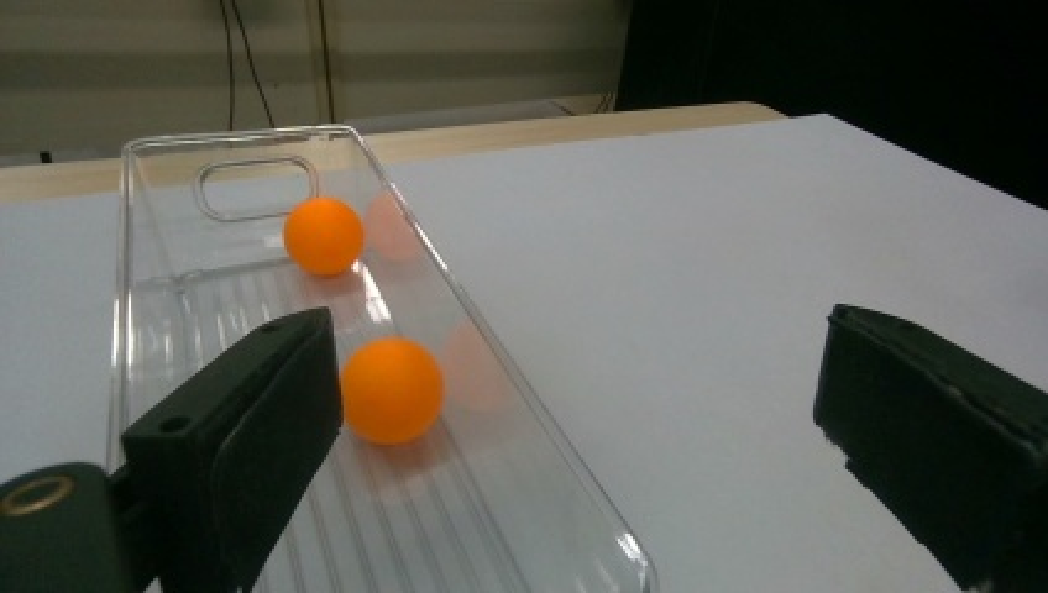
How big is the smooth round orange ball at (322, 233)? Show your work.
Physical size ≈ 3.6 cm
Opposite edges: (296, 207), (352, 263)
Size in the image = √((352 - 296)² + (263 - 207)²) = 79 px
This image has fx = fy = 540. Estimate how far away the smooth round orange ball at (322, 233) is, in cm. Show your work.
Distance = focal length × physical size / size in the image = 540 × 3.6 / 79 = 24.6 cm
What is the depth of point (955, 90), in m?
0.91
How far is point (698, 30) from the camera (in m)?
1.34
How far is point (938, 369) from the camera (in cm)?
7.0
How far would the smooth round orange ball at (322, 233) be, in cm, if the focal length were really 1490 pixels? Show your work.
Distance = focal length × physical size / size in the image = 1490 × 3.6 / 79 = 67.9 cm
